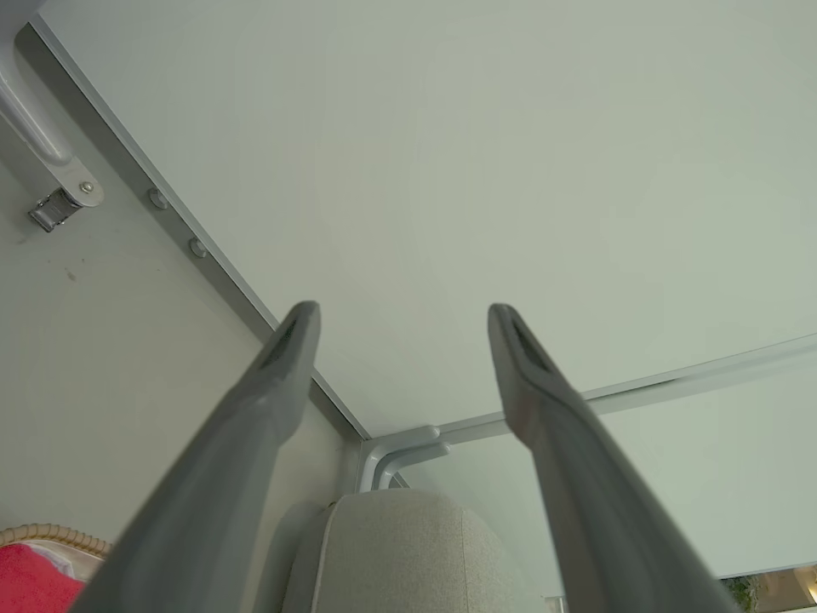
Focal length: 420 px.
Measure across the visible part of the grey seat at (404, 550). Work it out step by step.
Actual span ≈ 32.9 cm
Edge pixels: (297, 550), (503, 550)
Span in the image = 503 - 297 = 206 px
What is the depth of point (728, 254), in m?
0.616
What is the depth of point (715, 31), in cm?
44.6
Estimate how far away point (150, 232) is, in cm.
66.3
